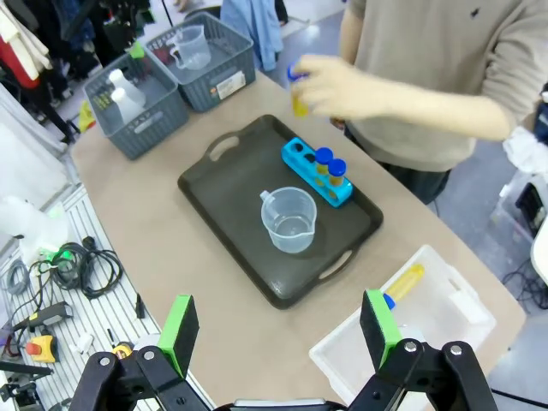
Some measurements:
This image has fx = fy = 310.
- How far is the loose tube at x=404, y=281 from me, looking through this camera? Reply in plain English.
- The z-distance from the camera to the loose tube at x=404, y=281 is 53.1 cm.
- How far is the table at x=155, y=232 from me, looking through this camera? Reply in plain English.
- The z-distance from the camera to the table at x=155, y=232 is 67.8 cm.
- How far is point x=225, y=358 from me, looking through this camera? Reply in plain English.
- The z-distance from the camera to point x=225, y=358 is 55.1 cm.
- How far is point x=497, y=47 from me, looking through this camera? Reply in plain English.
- The z-distance from the camera to point x=497, y=47 is 37.1 cm.
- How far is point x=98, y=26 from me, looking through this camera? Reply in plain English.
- The z-distance from the camera to point x=98, y=26 is 129.4 cm.
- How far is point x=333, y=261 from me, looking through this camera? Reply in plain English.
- The z-distance from the camera to point x=333, y=261 is 59.9 cm.
